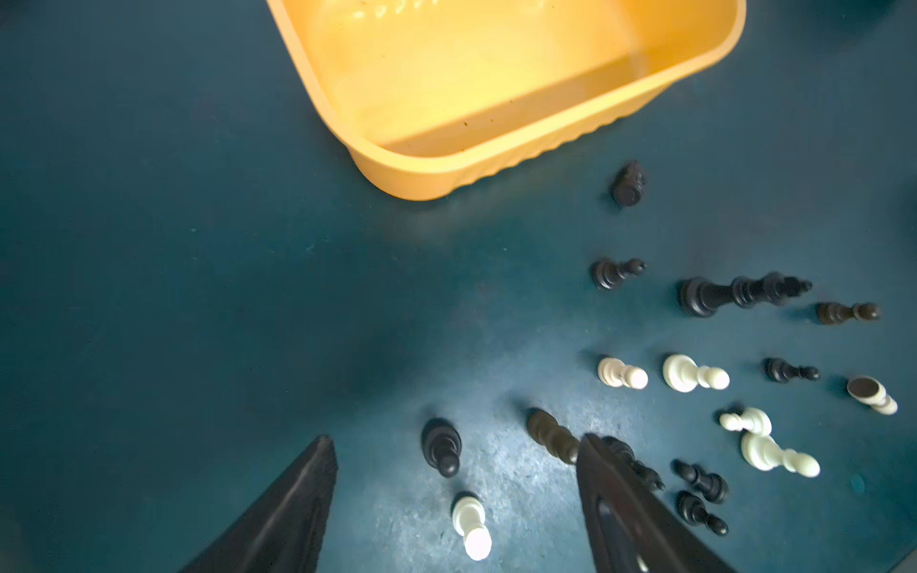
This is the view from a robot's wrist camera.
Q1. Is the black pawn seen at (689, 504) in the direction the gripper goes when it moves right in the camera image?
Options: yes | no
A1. yes

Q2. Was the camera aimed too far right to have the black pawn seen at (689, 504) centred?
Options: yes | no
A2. no

